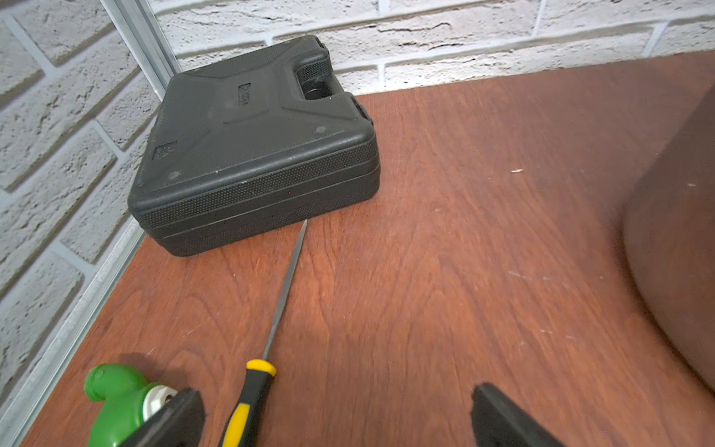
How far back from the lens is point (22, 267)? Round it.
about 0.22 m

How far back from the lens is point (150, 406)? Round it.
about 0.14 m

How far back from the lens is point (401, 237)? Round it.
about 0.22 m

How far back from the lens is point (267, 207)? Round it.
about 0.21 m

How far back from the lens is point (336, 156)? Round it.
about 0.20 m

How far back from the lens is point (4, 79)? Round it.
about 0.22 m

